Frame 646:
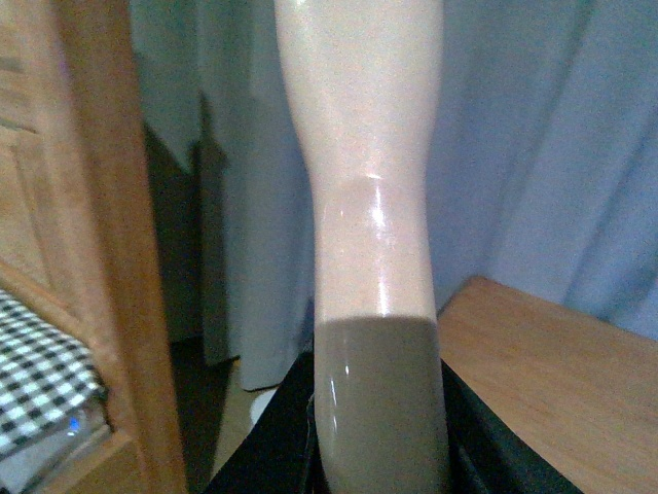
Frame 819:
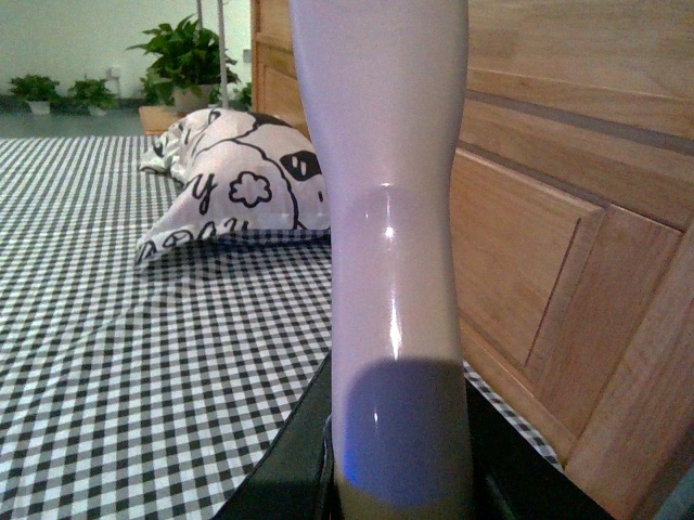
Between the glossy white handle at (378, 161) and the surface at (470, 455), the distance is 5 cm.
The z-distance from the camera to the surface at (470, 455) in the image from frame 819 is 7 cm.
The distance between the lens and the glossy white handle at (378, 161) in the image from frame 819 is 8 cm.
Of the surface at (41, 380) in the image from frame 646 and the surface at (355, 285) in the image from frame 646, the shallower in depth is the surface at (355, 285) in the image from frame 646.
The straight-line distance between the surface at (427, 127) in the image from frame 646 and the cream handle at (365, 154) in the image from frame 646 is 2 cm.
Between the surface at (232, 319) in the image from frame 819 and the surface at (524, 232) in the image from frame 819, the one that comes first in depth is the surface at (524, 232) in the image from frame 819.
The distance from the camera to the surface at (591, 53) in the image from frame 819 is 38 cm.
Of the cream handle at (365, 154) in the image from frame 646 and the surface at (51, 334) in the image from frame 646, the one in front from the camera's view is the cream handle at (365, 154) in the image from frame 646.
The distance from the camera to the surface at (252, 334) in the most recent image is 56 cm.
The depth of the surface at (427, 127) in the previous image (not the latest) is 9 cm.
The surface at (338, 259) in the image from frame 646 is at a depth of 8 cm.
